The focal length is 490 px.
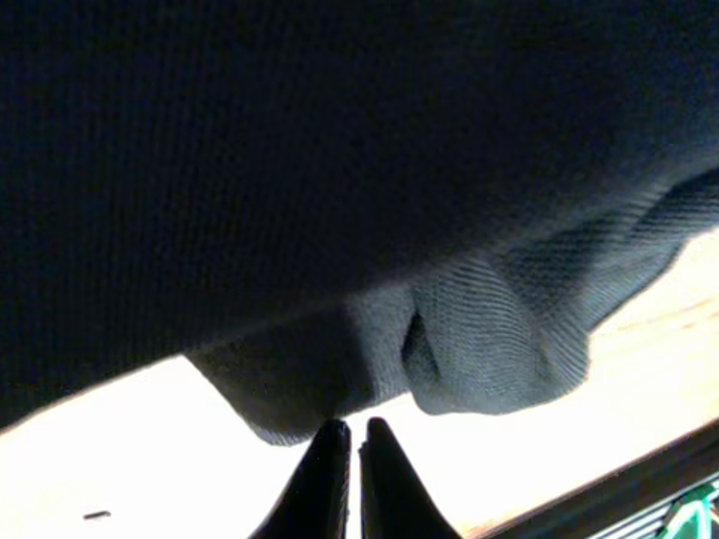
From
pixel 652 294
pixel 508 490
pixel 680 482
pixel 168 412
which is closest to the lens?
pixel 168 412

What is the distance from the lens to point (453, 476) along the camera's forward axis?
19.0 centimetres

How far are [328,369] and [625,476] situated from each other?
22.3 centimetres

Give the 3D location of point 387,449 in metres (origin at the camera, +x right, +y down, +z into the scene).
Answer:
(0.004, 0.029, 0.077)

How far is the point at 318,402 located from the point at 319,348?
0.054 feet

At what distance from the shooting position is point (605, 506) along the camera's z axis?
0.249m

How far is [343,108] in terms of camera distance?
6.3cm

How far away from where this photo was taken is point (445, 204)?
71mm

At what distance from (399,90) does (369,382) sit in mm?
75

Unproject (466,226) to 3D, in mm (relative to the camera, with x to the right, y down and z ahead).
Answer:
(16, -6, 74)

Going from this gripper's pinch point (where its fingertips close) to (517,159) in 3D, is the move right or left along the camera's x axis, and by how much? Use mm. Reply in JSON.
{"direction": "right", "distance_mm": 27}

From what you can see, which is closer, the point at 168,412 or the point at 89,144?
the point at 89,144

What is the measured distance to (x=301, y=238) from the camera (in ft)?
0.222

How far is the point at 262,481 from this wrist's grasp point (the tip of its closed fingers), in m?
0.063

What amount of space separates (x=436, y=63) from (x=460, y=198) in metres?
0.019

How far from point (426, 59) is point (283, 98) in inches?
0.79

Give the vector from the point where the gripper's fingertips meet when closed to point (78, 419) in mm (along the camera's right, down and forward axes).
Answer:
(-59, 0, 11)

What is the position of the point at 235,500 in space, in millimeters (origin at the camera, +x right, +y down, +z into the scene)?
(-37, 70, 145)

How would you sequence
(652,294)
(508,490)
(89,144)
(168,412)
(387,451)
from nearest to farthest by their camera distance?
(89,144) → (387,451) → (168,412) → (652,294) → (508,490)

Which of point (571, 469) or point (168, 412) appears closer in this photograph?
point (168, 412)

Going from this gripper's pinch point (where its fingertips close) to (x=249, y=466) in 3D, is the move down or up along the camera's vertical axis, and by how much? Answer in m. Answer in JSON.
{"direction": "down", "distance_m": 0.022}

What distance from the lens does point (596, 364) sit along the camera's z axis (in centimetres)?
17.7

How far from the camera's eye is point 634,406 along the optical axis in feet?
0.702

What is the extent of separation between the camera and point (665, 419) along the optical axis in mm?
239

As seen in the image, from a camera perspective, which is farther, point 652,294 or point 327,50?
point 652,294

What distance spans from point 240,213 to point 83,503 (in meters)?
0.105

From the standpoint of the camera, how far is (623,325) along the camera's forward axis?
0.168m
